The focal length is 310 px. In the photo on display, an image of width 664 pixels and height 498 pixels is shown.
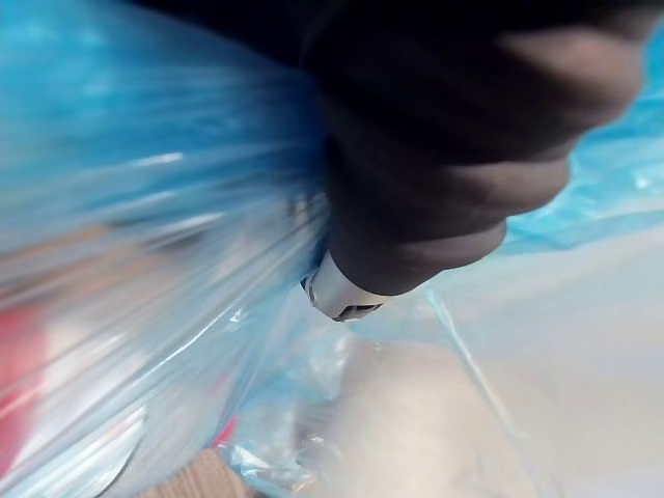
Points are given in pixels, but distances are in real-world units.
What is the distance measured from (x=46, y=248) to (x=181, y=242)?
0.037 metres

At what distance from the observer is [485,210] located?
0.232 ft

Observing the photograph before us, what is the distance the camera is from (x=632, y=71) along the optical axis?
0.150ft

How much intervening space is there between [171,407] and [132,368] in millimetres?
33

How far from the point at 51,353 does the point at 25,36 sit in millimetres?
93

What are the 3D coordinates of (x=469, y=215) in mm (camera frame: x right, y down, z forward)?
(29, -10, 71)

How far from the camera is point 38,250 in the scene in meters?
0.092

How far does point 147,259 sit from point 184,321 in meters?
0.026

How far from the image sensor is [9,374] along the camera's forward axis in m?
0.098

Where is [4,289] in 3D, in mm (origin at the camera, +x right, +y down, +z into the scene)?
(-96, 9, 89)

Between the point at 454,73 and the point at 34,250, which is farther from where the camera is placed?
the point at 34,250

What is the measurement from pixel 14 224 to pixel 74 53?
1.95 inches

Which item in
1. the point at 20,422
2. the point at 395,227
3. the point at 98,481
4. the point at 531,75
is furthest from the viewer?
the point at 98,481

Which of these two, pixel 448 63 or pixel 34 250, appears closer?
pixel 448 63

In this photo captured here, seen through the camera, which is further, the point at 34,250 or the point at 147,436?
the point at 147,436

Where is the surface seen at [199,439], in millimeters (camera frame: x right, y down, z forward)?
(-75, 96, 167)

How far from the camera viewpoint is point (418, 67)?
0.066 meters

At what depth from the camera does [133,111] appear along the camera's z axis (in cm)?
9.1

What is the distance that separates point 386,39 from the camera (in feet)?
0.219

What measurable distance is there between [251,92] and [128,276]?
0.077m

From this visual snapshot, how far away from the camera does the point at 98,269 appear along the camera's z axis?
105 millimetres

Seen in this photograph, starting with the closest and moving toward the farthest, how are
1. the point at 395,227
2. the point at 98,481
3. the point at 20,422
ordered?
the point at 395,227 → the point at 20,422 → the point at 98,481

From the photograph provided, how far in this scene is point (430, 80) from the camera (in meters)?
0.065
